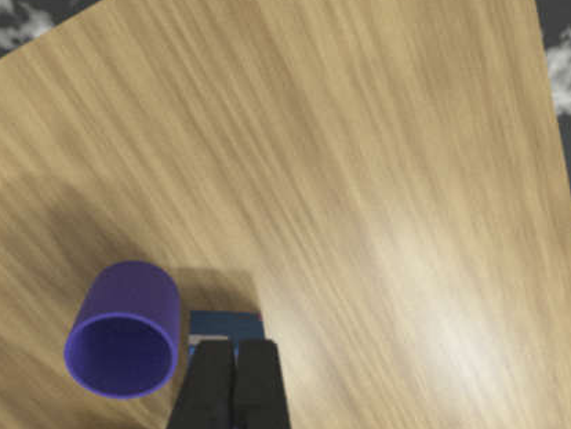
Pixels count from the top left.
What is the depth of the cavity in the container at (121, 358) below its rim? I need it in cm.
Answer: Approximately 4.2 centimetres.
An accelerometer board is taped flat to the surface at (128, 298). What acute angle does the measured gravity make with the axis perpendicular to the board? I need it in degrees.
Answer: Approximately 89 degrees.
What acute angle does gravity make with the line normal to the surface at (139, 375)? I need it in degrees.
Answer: Approximately 90 degrees.
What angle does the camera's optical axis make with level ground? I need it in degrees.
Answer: Approximately 65 degrees.
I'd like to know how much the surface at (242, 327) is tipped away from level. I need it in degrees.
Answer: Approximately 90 degrees.
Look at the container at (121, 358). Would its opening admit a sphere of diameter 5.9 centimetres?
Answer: No.
